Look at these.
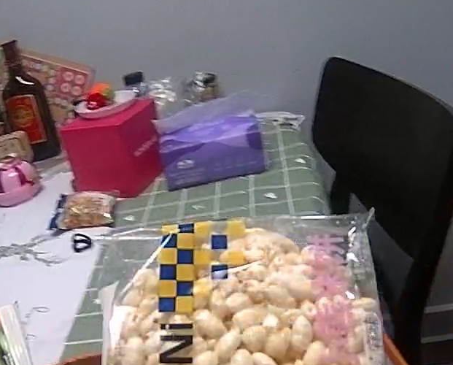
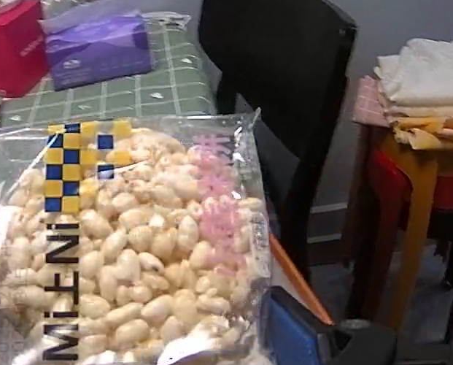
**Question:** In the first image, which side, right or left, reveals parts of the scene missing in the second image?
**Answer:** left

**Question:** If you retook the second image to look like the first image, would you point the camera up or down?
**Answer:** up

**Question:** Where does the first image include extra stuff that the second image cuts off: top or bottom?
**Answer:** top

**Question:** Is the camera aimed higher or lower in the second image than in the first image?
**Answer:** lower

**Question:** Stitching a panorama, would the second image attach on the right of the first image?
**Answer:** yes

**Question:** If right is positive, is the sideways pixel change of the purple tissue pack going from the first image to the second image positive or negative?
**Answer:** negative

